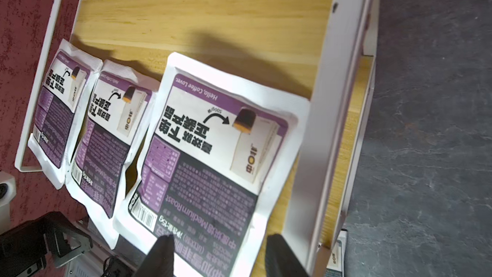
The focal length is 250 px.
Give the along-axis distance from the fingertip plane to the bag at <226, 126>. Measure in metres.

Approximately 0.064 metres.

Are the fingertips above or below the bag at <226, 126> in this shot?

Below.

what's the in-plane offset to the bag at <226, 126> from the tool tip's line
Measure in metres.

0.005 metres to the right and 0.014 metres up.

